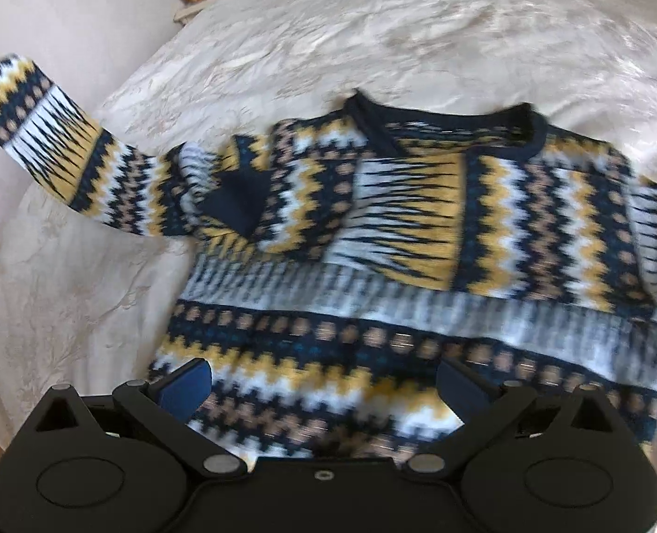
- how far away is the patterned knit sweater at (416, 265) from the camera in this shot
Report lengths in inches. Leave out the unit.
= 9.0
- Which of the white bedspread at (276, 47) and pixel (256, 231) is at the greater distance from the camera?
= white bedspread at (276, 47)
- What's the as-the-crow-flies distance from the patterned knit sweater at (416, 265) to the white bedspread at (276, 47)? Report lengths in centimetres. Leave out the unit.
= 45.3
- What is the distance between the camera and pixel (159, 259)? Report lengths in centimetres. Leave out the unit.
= 31.9
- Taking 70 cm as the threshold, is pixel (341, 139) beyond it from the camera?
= No
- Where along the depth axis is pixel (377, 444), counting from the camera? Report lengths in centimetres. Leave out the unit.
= 17.9
